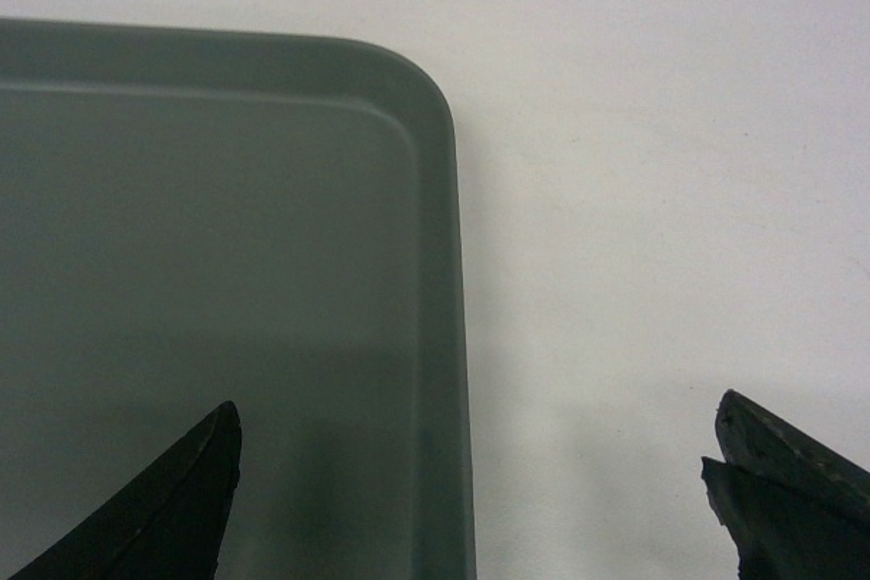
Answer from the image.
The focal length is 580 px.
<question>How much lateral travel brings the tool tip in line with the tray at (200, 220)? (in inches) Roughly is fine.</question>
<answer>About 3 in left, I think.</answer>
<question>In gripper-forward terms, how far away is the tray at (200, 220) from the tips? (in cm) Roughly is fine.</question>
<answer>Roughly 7 cm.</answer>
